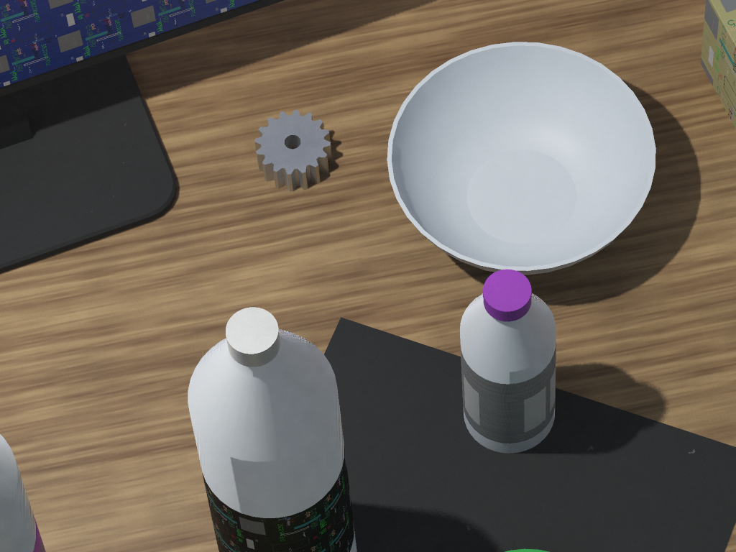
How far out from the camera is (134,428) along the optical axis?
2102 mm

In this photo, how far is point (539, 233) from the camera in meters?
2.156

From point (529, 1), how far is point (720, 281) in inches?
10.37

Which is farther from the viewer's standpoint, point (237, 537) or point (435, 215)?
point (435, 215)

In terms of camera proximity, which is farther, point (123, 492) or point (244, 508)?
point (123, 492)

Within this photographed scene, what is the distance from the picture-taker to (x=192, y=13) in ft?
6.997

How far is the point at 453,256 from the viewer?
209.2 cm

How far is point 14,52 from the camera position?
2.096 m

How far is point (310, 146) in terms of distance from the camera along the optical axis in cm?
217.7

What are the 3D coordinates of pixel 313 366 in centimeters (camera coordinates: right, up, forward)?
(-3.2, -5.2, 182.8)

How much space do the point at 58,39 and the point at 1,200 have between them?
14.0cm

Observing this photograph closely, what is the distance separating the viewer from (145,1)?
2.101 m

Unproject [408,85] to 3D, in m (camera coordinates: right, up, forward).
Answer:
(0.029, 0.134, 2.225)

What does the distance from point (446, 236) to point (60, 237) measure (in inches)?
10.46

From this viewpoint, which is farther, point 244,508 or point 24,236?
point 24,236

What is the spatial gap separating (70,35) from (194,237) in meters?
0.170

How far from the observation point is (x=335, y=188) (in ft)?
7.173
